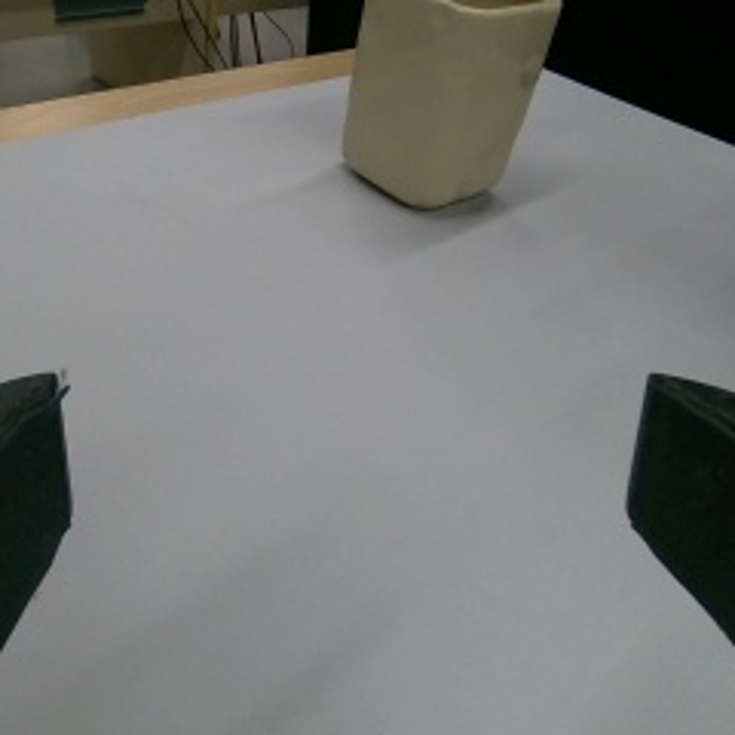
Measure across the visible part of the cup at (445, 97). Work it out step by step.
True span ≈ 9.7 cm
Opposite edges: (350, 82), (526, 110)
Span in pixels = √((526 − 350)² + (110 − 82)²) = 178 px
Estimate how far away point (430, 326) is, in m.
0.303
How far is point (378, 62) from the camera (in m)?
0.350
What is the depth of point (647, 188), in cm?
43.9
